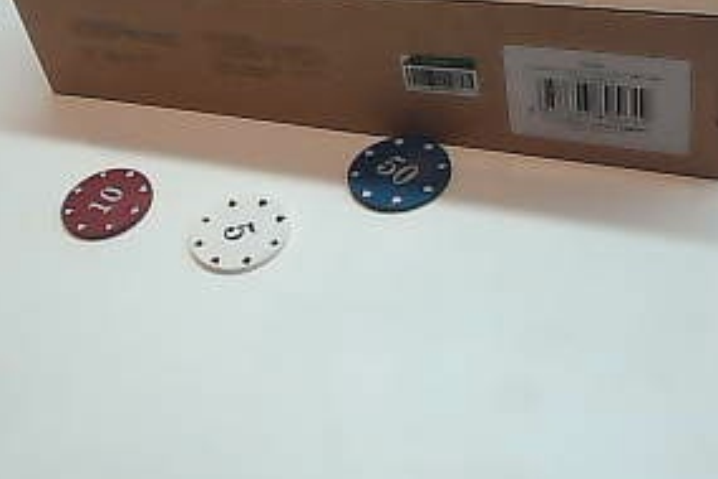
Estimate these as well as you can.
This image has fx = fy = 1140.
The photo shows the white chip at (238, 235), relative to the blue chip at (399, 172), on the left.
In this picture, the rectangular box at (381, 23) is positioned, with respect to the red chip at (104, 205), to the right.
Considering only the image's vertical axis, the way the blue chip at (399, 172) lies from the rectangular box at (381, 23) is down.
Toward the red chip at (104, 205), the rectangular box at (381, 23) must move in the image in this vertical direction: down.
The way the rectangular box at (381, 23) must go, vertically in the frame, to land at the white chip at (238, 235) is down.
